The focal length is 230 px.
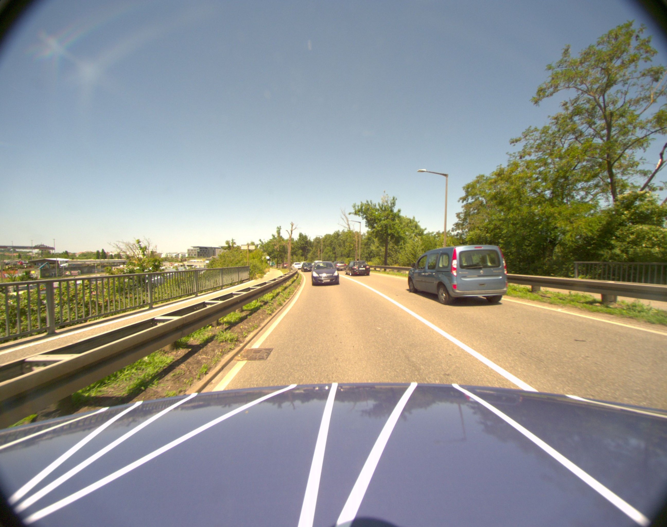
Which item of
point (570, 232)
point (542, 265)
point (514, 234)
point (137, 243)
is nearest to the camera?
point (570, 232)

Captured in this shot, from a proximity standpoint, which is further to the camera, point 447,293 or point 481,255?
point 447,293

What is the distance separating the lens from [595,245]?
9.68 m

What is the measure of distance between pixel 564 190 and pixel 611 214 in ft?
6.38

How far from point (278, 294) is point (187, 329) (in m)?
6.57

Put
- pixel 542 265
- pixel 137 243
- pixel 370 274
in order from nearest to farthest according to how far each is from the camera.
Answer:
pixel 542 265 → pixel 137 243 → pixel 370 274

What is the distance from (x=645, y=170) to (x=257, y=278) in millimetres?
21982

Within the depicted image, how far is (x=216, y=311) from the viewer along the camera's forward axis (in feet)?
14.8

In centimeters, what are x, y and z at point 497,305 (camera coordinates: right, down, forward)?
(400, 97, 576)

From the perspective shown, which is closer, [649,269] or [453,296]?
[453,296]

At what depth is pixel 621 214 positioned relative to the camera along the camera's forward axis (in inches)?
327

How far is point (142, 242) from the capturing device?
14438mm

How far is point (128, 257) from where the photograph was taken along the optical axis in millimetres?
13818

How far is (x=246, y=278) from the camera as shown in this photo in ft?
50.1

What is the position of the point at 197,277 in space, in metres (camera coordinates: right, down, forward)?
(-6.25, 0.53, 10.69)

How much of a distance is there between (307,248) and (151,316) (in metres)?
65.5

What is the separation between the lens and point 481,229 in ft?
54.2

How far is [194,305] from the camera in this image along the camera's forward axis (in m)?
7.95

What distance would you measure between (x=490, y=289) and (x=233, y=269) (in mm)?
11803

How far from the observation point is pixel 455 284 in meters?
6.47

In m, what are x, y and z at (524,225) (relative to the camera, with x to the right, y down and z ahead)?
(10.50, -2.24, 13.00)

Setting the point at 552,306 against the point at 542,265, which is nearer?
the point at 552,306

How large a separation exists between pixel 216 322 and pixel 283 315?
2.96 meters
